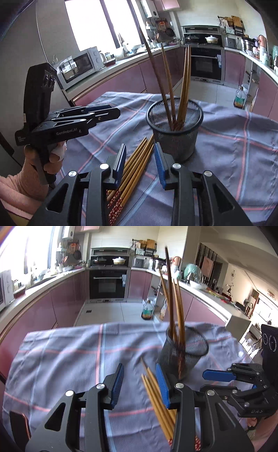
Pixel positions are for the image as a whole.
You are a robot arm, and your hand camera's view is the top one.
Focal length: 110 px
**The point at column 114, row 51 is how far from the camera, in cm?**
roughly 125.6 centimeters

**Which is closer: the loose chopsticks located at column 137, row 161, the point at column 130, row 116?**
the loose chopsticks located at column 137, row 161

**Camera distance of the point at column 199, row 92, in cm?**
roughly 160.6 centimeters

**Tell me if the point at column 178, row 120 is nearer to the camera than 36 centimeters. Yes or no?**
yes

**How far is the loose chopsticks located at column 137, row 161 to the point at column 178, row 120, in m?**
roughly 0.112 meters

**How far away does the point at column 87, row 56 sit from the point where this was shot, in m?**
roughly 0.714 meters

